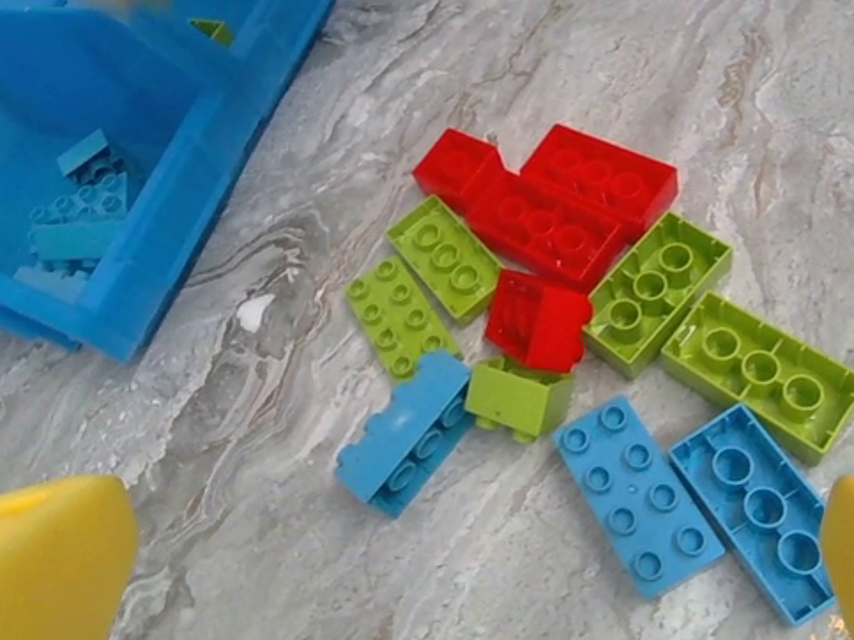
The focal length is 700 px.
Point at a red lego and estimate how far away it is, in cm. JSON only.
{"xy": [536, 317], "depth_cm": 26.2}
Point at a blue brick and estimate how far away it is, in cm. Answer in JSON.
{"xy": [642, 506], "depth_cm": 23.9}
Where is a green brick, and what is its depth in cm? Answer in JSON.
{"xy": [725, 352], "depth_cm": 26.5}
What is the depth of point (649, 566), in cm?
22.9
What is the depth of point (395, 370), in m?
0.299
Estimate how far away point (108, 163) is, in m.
0.410
